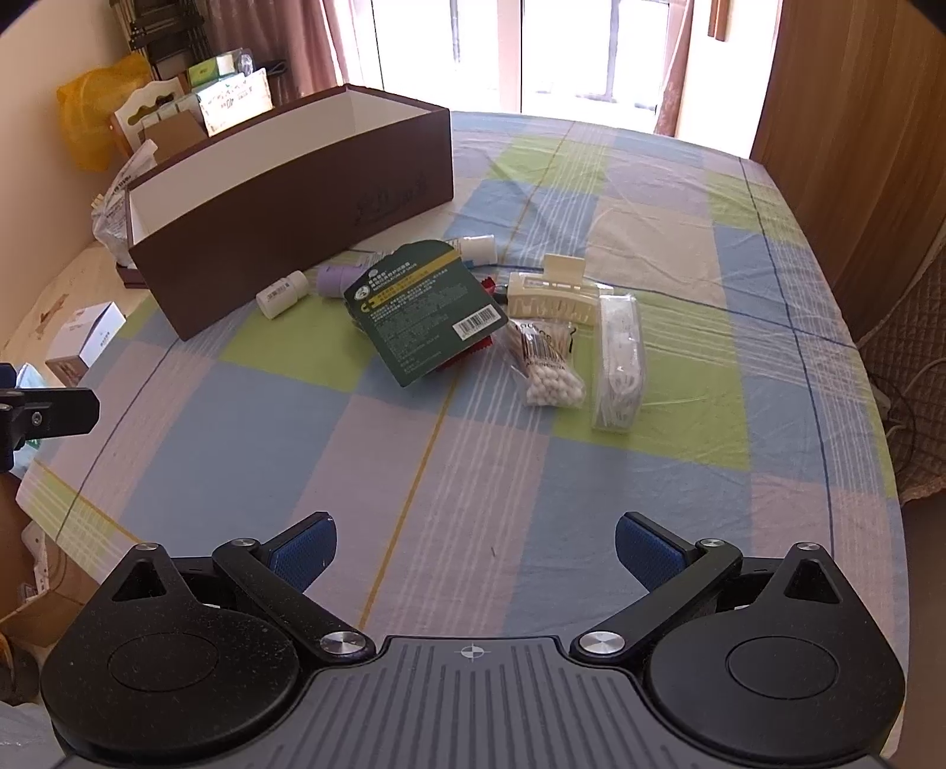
is the dark green card pack @ (423, 308) over 180 mm wide
Answer:
No.
From the camera's point of view, is the white bottle @ (282, 294) or the dark green card pack @ (423, 308) farther away?
Answer:
The white bottle.
If you measured straight from the dark green card pack @ (423, 308) to the lilac tube @ (334, 280) with a ruler, what would you get, in millimeters?
Answer:
108 mm.
From the cream hair clip @ (553, 293), how far is the empty brown box @ (284, 207), in millimeters?
Answer:
256 mm.
Where along the depth axis is the lilac tube @ (334, 280), counting from the camera, in millimeters?
Answer:
364 mm.
